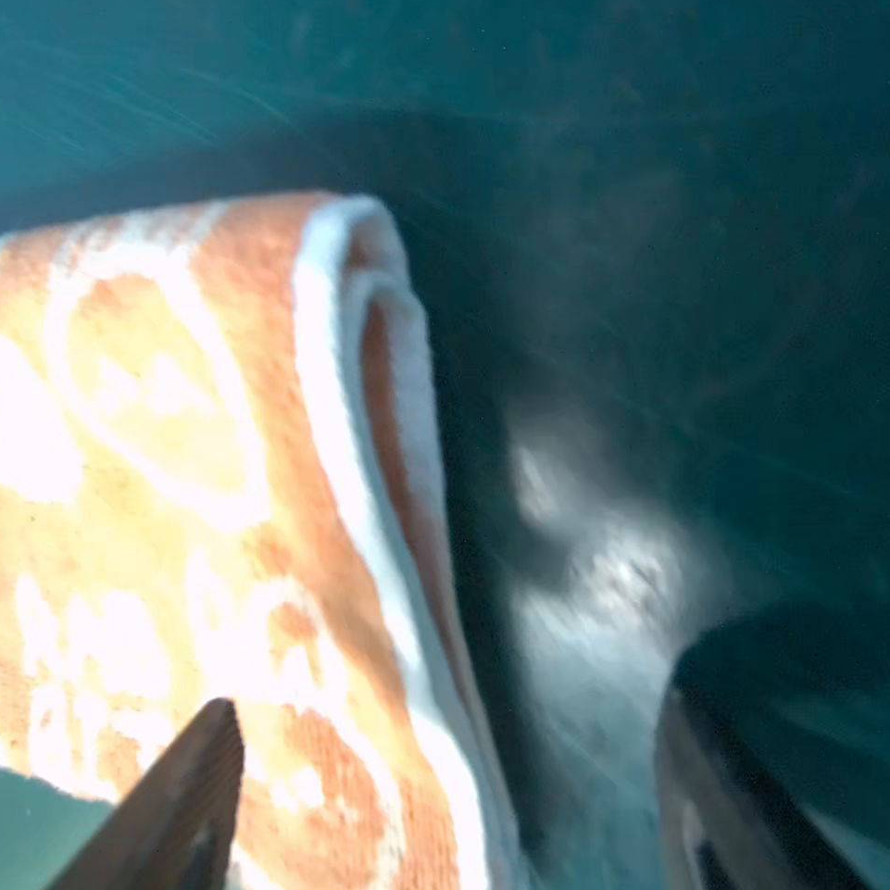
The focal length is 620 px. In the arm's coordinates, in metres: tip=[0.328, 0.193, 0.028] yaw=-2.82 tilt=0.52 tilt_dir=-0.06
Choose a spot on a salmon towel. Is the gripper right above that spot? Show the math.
Salmon towel: at (90, 441)
Where the gripper would land: (430, 733)
Gap right in the picture ≈ -0.071 m
Gap up in the picture ≈ 0.032 m
Picture right, in the arm's axes = (cos(yaw), sin(yaw)) = (cos(-2.82), sin(-2.82)) = (-0.949, -0.316)
Picture up, in the arm's axes = (-sin(yaw), cos(yaw)) = (0.316, -0.949)
Move = gap right * picture right + gap up * picture up = -0.071 * (-0.949, -0.316) + 0.032 * (0.316, -0.949) = (0.077, -0.008) m
Target = tip + move = (0.328, 0.193) + (0.077, -0.008) = (0.405, 0.185) m
Length of the move = sqrt(0.077^2 + (-0.008)^2) = 0.077 m
Lined up (within 0.02 m)? 0.077 >= 0.02, so no
